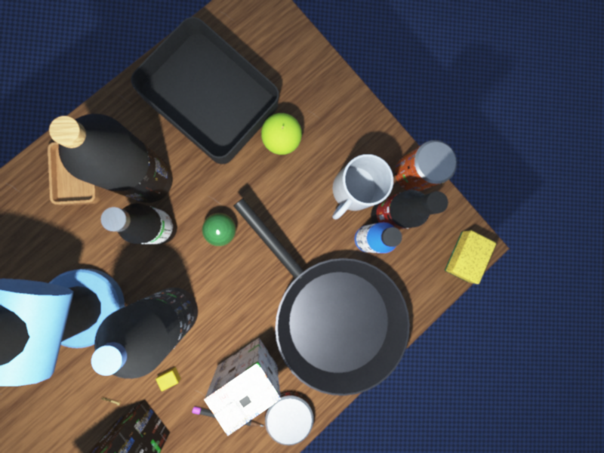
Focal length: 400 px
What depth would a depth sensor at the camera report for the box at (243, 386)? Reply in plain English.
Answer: Measured from the camera, the box at (243, 386) is 575 mm away.
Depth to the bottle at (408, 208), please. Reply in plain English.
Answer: Along the camera's viewing axis, the bottle at (408, 208) is 603 mm out.
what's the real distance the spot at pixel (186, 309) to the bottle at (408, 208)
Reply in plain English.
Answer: Straight-line distance, the spot at pixel (186, 309) to the bottle at (408, 208): 382 mm.
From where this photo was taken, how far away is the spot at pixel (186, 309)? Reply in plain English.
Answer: In camera coordinates, the spot at pixel (186, 309) has a depth of 645 mm.
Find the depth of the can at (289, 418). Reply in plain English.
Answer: The estimated depth of the can at (289, 418) from the camera is 704 mm.
